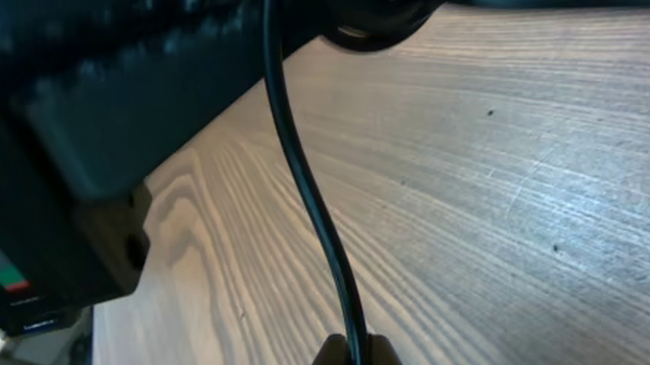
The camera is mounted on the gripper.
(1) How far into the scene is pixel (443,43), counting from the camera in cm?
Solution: Around 31.8cm.
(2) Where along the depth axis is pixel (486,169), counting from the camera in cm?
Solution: About 22.8cm.
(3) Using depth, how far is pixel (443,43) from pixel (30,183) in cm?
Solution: About 28.8cm, straight-line.
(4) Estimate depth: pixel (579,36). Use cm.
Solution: 22.5cm or so.
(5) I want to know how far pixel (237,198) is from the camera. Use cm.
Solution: 45.5cm or so.
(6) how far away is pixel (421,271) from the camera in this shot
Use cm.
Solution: It's roughly 22.8cm from the lens.
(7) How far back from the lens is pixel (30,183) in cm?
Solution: It's about 7.7cm away.
